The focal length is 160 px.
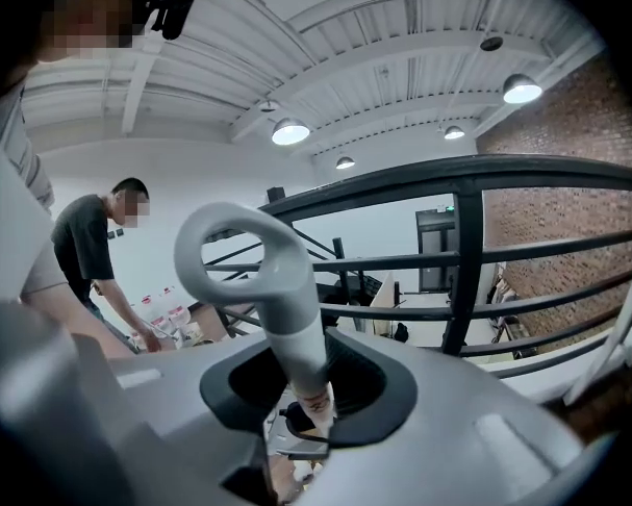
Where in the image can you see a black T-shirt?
(85,243)

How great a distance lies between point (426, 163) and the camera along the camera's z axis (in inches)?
10.65

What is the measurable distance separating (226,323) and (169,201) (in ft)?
6.323

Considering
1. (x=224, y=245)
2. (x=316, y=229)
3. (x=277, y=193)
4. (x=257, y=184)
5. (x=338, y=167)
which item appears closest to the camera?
(x=277, y=193)

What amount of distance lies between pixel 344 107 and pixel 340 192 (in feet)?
12.369

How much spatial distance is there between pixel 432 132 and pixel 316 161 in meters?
4.120

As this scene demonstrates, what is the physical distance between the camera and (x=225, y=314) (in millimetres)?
1117

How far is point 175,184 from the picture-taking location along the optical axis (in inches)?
67.01

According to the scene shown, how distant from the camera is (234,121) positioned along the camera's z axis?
2243mm

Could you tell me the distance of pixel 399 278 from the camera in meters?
5.421

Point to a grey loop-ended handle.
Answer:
(256, 261)

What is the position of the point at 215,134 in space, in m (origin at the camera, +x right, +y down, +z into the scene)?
(-1.823, -2.146, 2.137)

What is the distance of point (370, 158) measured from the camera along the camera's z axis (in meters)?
4.661

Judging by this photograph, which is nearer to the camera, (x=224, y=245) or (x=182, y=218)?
(x=182, y=218)

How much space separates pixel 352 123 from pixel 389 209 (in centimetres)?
297.5

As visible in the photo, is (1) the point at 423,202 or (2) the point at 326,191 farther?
(1) the point at 423,202

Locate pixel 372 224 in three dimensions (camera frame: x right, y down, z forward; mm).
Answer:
(1990, -1010, 5344)

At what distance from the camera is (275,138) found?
1.781 m

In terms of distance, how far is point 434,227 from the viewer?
4.662 meters
